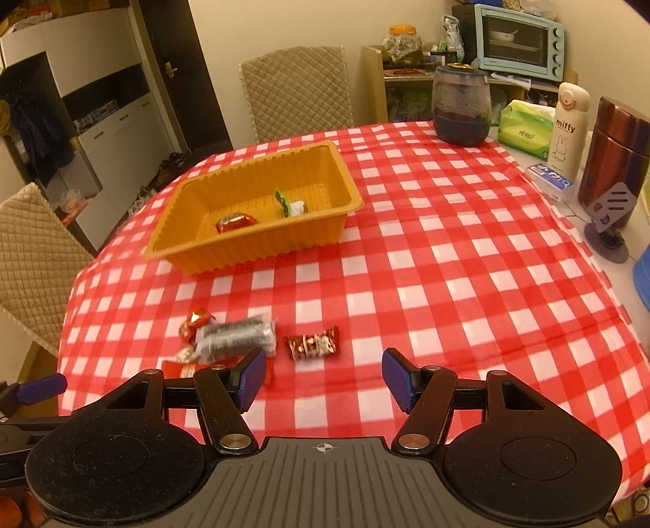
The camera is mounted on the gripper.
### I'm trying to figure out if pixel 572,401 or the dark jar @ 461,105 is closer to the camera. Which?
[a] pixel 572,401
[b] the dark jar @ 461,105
a

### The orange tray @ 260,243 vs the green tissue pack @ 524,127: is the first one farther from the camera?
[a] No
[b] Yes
a

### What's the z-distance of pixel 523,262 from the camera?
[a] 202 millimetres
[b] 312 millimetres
b

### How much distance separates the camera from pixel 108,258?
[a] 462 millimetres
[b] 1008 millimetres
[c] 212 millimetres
a

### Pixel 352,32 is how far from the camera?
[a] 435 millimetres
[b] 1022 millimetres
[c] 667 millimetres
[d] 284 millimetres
b

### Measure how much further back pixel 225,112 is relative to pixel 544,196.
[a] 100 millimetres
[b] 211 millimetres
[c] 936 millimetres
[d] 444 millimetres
c

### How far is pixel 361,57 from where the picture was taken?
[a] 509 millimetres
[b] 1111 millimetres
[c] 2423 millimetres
b

